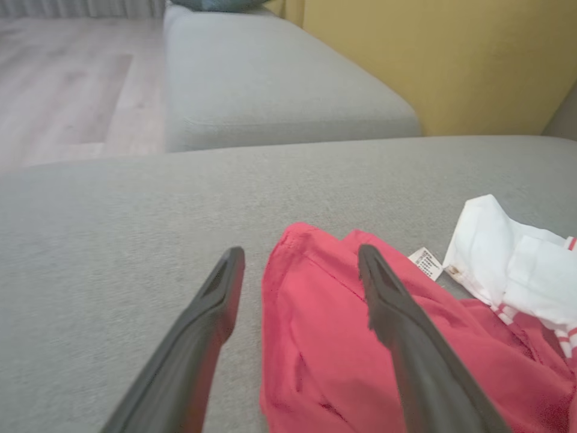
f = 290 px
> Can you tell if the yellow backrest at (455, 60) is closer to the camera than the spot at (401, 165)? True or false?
false
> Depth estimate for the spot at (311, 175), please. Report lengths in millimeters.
around 351 millimeters
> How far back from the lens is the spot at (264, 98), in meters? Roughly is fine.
around 0.59 meters
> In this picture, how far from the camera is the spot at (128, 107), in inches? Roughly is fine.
around 53 inches
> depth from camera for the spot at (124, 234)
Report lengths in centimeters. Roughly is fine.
around 26 centimeters
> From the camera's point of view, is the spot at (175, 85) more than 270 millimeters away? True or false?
true
